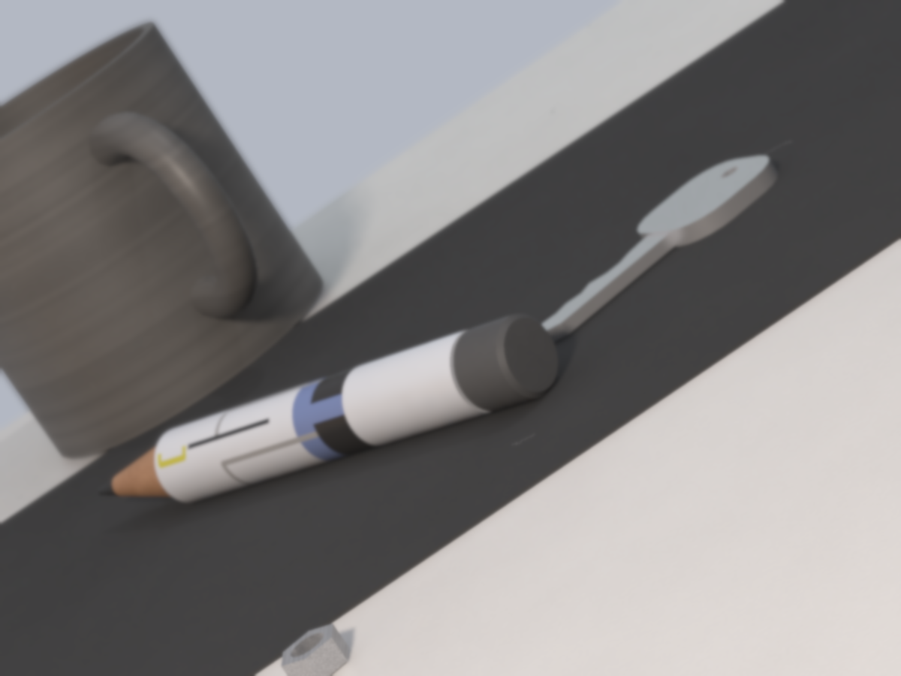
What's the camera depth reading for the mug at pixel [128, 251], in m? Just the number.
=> 0.616
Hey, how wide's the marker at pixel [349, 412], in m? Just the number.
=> 0.016
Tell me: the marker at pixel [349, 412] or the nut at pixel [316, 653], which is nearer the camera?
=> nut
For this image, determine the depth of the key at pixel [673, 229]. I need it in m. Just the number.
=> 0.510
